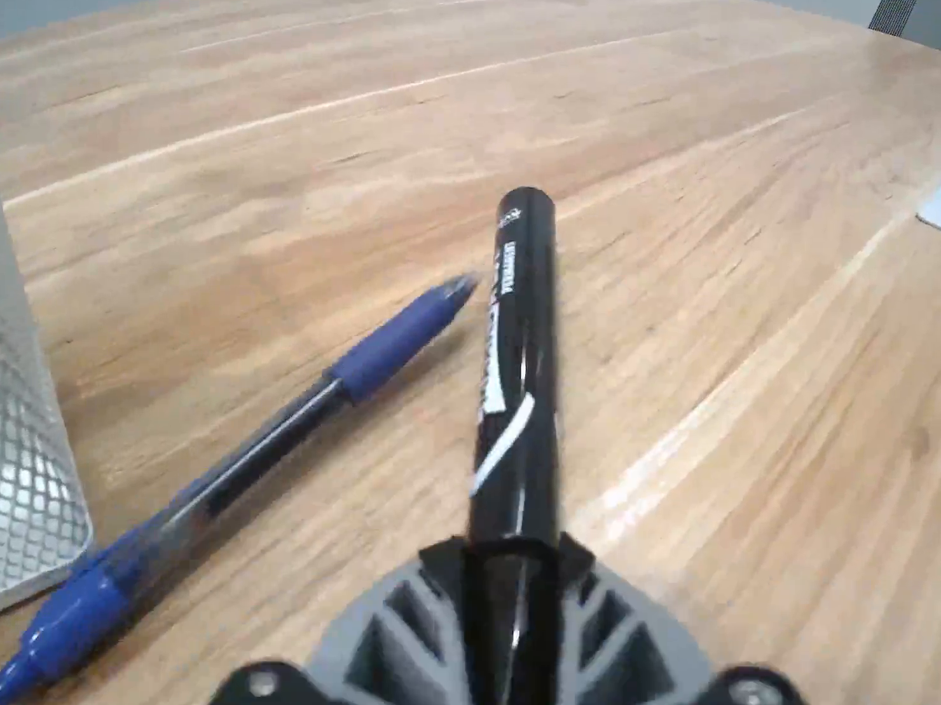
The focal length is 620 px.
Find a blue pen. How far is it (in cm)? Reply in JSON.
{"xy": [105, 592], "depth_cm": 10.1}
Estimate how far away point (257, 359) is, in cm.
16.4
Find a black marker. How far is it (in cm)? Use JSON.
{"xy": [512, 580], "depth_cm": 10.8}
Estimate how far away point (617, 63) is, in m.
0.414
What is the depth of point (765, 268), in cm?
21.4
